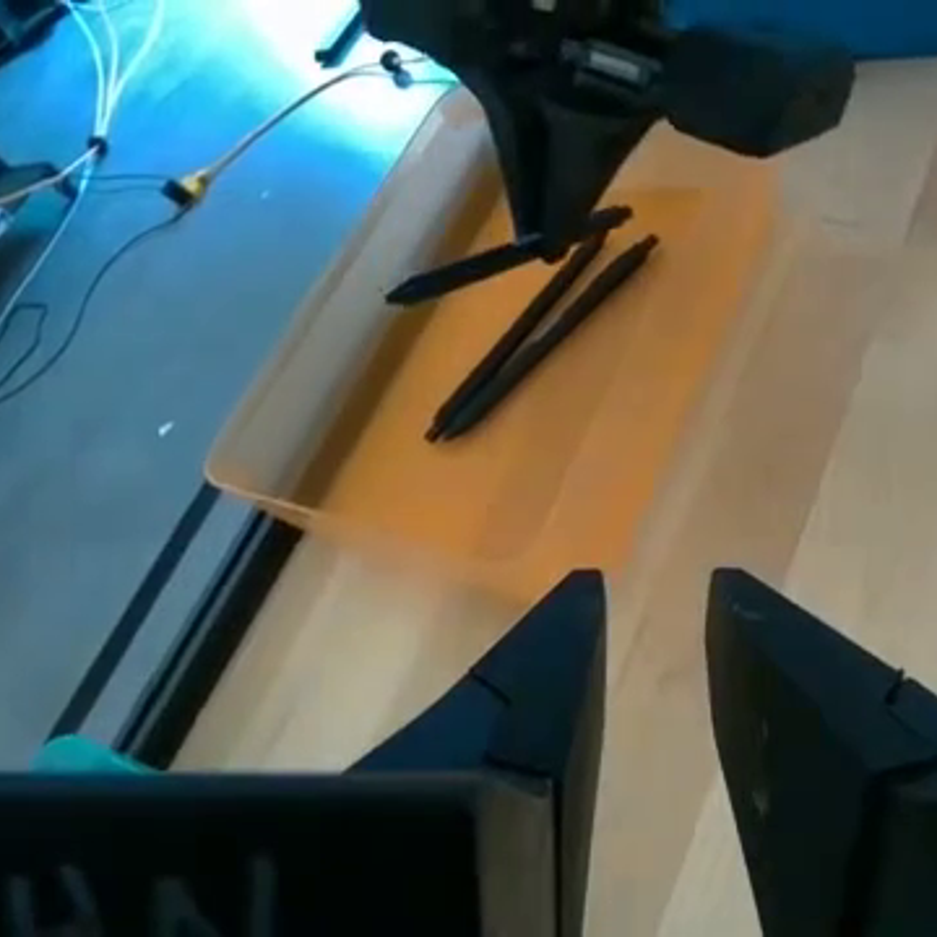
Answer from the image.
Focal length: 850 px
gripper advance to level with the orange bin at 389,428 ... 323 millimetres.
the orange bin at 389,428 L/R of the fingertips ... Left.
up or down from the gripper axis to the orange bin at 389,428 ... Down.
